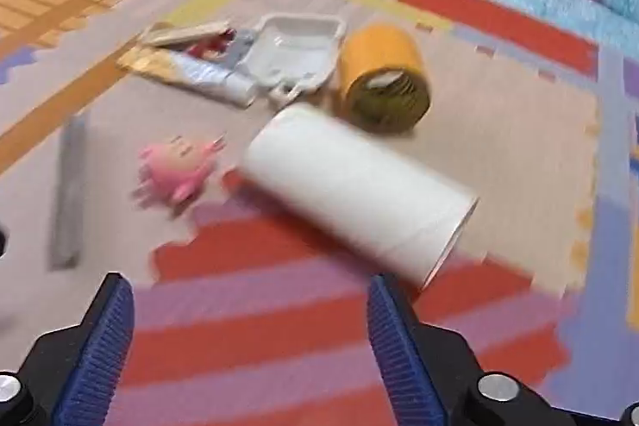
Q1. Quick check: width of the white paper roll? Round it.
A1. 5cm

